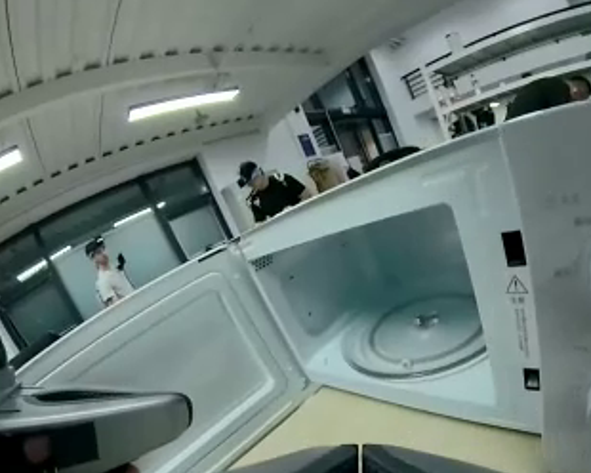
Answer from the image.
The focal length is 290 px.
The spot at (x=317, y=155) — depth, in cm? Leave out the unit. 535
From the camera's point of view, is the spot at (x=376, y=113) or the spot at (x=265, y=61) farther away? spot at (x=376, y=113)
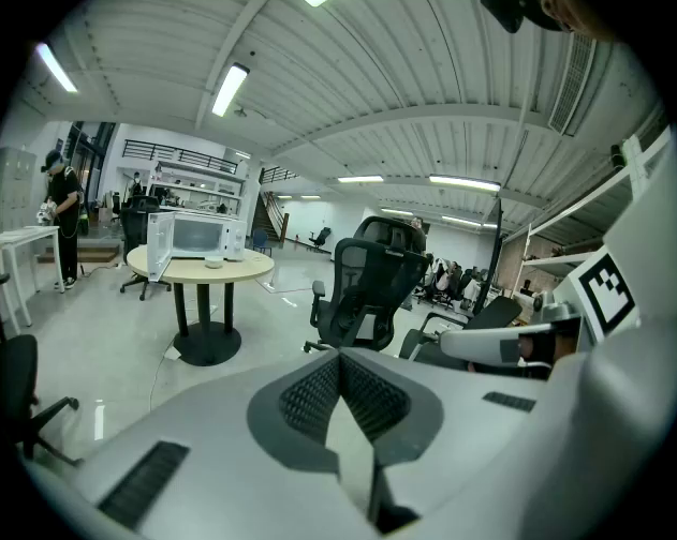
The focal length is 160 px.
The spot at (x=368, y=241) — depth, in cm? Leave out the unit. 74
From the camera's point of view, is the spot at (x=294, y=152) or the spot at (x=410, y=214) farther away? spot at (x=410, y=214)
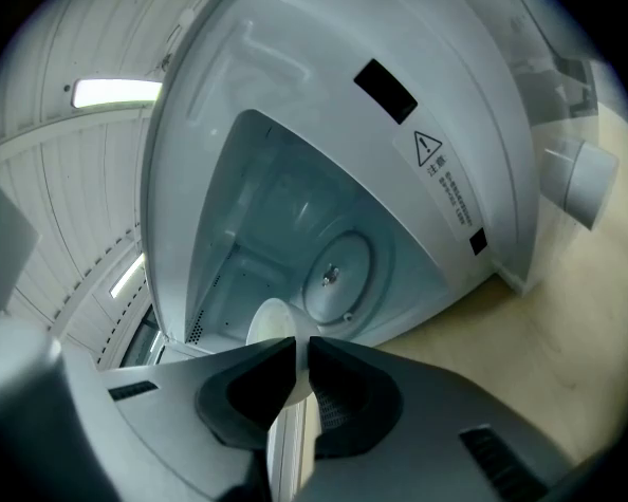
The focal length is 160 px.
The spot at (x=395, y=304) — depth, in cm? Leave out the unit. 16
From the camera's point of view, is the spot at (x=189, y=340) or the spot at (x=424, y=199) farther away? spot at (x=189, y=340)
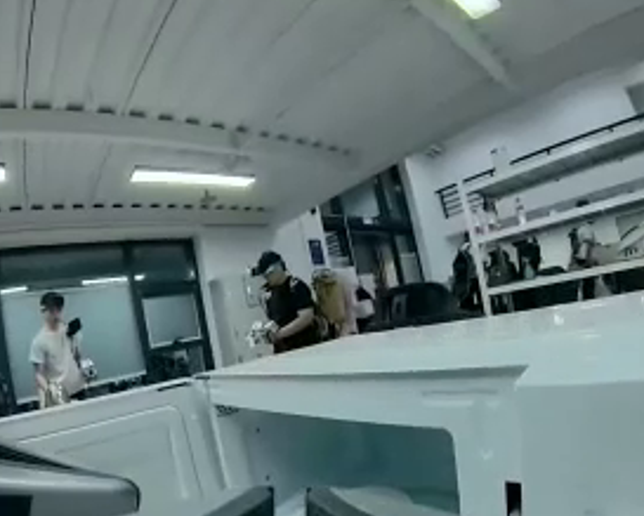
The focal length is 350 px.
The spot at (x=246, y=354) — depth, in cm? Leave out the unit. 438
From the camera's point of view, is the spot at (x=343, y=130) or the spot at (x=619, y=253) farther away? spot at (x=343, y=130)
